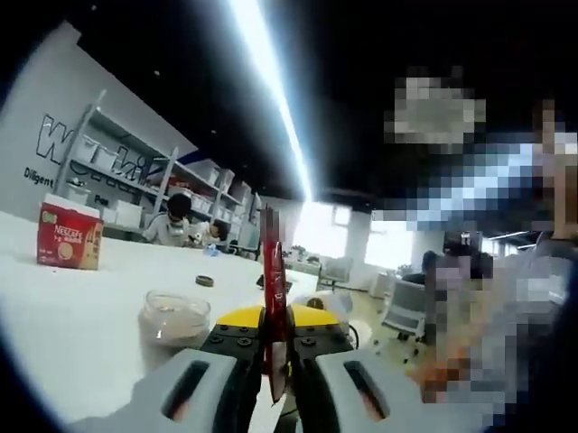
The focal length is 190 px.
Please tell me the depth of pixel (347, 266) as seen from the camera.
[A] 394 centimeters
[B] 245 centimeters
=> A
Please tell me the depth of pixel (408, 277) as seen from the camera.
[A] 31 centimeters
[B] 14 centimeters
[C] 151 centimeters
[D] 68 centimeters
=> C
Please tell me the depth of pixel (236, 160) as seen from the camera.
[A] 178 centimeters
[B] 594 centimeters
[C] 398 centimeters
[D] 266 centimeters
=> C
Please tell me the depth of pixel (235, 186) as seen from the camera.
[A] 459 centimeters
[B] 213 centimeters
=> A
Please tell me the depth of pixel (195, 308) as seen from the camera.
[A] 14 centimeters
[B] 1 centimeter
[C] 3 centimeters
[D] 7 centimeters
=> A
Please tell me the depth of pixel (166, 149) as seen from the camera.
[A] 274 centimeters
[B] 450 centimeters
[C] 738 centimeters
=> A
